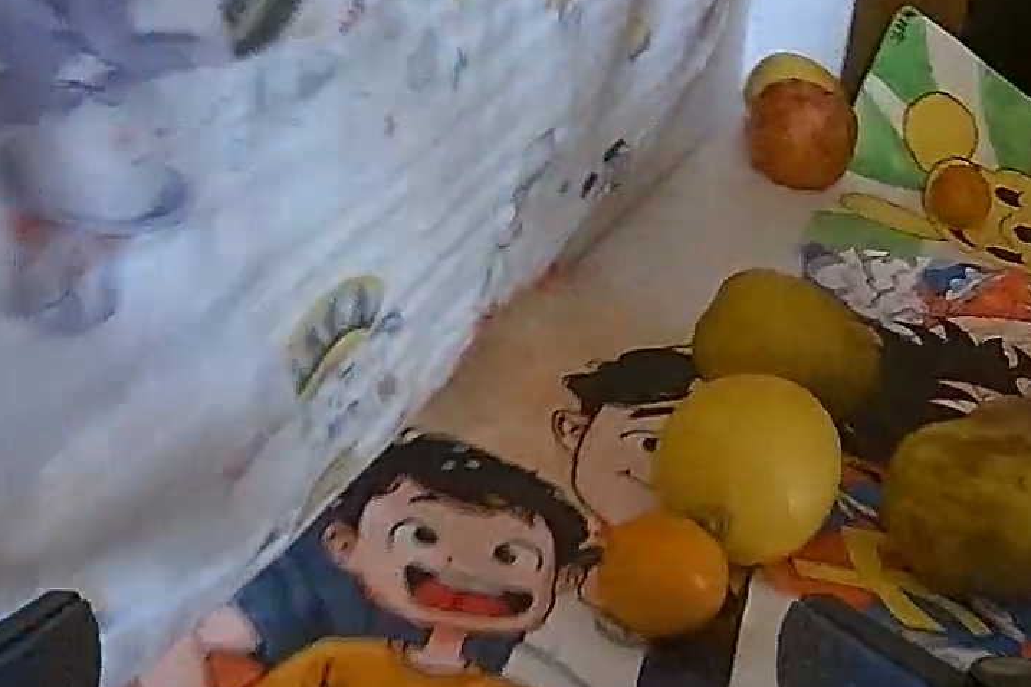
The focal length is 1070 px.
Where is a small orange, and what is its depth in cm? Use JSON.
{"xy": [665, 575], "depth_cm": 27.4}
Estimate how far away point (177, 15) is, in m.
0.156
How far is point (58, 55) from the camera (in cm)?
13.9
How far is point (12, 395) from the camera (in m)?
0.150
